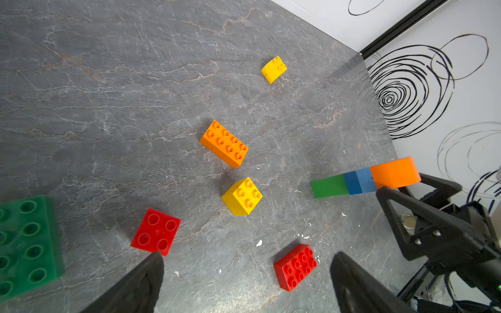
### At which pixel can you see a blue brick, and how far away, in centimeters?
(361,180), 24.5 cm

### Point to a red square brick, then give the depth in centimeters.
(156,232), 15.6 cm

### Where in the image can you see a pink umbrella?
Pink umbrella not found.

### Is a green brick in the frame? True or false?
True.

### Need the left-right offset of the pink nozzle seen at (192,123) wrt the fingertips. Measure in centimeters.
No pink nozzle visible.

